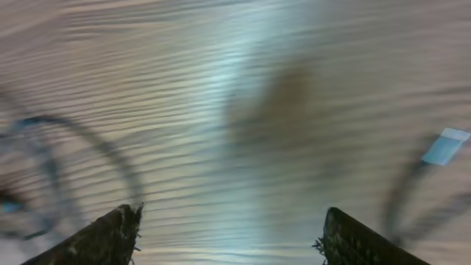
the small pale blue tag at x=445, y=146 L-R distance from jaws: 15.1 cm right.
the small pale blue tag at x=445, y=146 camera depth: 16.9 cm.
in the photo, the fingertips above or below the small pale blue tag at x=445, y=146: Below.
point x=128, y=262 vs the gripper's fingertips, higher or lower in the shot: Lower.
